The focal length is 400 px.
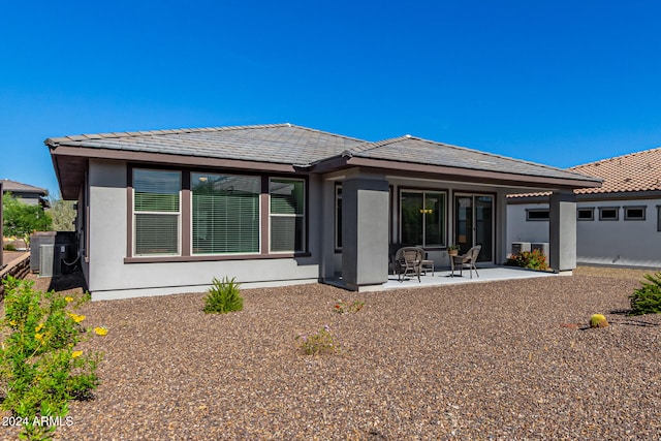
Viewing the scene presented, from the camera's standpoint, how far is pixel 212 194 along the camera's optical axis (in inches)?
360

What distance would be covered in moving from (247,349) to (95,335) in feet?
7.84

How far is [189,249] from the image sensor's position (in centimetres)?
888

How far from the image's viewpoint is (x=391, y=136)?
1228cm

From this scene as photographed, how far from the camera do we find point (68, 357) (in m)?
3.14

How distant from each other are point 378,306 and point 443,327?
5.93 feet

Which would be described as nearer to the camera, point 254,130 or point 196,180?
point 196,180

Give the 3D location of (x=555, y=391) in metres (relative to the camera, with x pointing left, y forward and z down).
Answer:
(-2.05, 3.64, 1.57)

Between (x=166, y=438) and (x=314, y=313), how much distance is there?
4.17 m

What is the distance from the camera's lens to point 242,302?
24.0 ft

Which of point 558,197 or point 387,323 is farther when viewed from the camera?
point 558,197

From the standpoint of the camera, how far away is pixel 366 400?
11.3 ft

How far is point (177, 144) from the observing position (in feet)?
29.3

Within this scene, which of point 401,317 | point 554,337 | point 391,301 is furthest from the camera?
point 391,301

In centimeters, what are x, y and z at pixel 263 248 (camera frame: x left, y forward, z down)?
(162, 965, 68)

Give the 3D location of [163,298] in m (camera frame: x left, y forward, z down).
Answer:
(3.44, 8.22, 1.62)

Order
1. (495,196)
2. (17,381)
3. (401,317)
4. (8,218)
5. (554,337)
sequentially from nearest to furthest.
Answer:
(17,381) < (554,337) < (401,317) < (495,196) < (8,218)

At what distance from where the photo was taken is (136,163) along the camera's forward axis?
8.38m

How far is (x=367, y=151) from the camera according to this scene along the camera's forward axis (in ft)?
29.9

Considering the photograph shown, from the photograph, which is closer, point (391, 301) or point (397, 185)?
point (391, 301)

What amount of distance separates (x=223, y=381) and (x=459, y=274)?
30.5 ft

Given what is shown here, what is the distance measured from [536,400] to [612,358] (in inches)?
71.3

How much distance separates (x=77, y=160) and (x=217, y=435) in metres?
7.70
